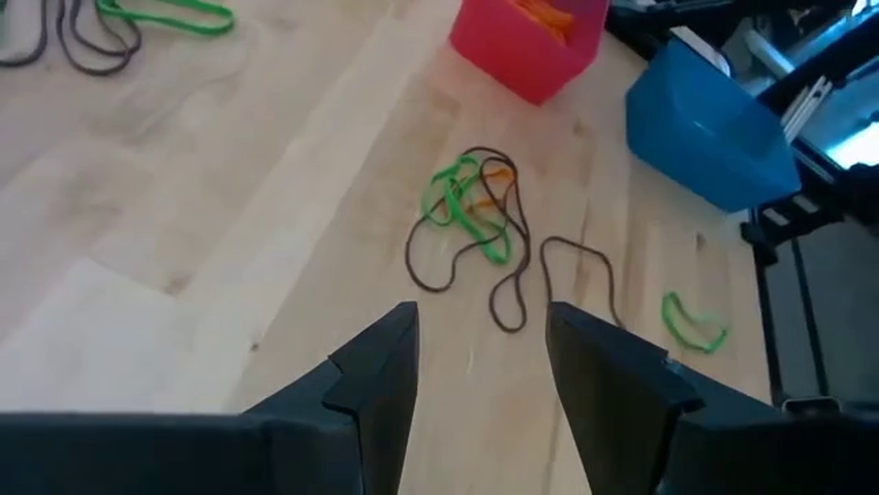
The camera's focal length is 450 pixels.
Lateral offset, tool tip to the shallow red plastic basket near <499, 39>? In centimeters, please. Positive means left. -3.8
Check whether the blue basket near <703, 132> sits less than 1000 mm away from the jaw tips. yep
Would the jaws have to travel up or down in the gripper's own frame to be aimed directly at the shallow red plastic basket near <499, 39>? up
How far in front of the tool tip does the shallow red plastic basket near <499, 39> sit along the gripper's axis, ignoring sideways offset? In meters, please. 0.332
